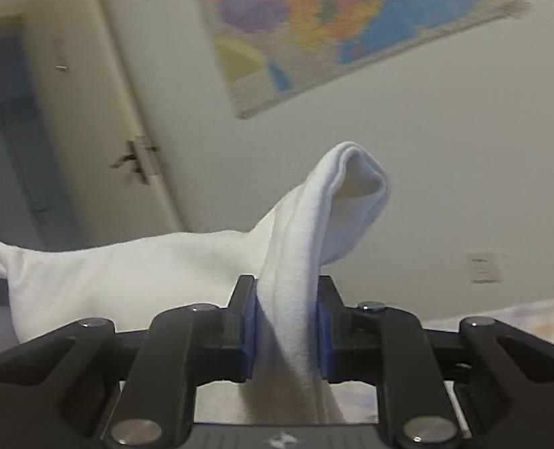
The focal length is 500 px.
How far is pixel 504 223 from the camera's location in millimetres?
1142

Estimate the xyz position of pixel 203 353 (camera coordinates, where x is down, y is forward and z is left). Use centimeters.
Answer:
(2.4, 9.0, 1.4)

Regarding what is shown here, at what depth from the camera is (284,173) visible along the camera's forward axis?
1597 millimetres

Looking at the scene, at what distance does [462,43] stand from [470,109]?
16.0 centimetres

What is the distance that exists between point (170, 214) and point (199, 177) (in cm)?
19.3

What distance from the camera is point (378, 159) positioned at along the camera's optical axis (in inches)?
52.45

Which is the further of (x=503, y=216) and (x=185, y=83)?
(x=185, y=83)

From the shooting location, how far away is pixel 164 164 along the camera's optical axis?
201.3 cm

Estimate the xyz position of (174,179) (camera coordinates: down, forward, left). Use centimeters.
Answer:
(-18.0, 200.2, 41.7)

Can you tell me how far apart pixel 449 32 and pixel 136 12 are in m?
1.298

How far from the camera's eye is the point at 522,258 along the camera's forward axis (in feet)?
3.741

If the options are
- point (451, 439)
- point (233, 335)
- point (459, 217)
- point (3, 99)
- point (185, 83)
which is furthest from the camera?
point (3, 99)

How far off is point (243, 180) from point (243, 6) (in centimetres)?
59.8

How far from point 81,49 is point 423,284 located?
5.525ft

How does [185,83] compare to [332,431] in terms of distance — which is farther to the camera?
[185,83]

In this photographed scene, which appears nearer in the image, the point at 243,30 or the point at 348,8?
the point at 348,8

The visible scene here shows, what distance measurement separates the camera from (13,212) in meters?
3.373

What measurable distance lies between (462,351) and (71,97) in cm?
242.6

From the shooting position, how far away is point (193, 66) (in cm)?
169.6

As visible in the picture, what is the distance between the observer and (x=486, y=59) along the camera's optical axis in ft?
3.322

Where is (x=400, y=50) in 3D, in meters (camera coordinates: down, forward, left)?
(-0.427, 1.153, -0.307)

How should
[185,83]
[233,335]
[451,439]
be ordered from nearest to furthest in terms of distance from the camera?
[451,439]
[233,335]
[185,83]

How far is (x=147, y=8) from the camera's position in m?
1.751
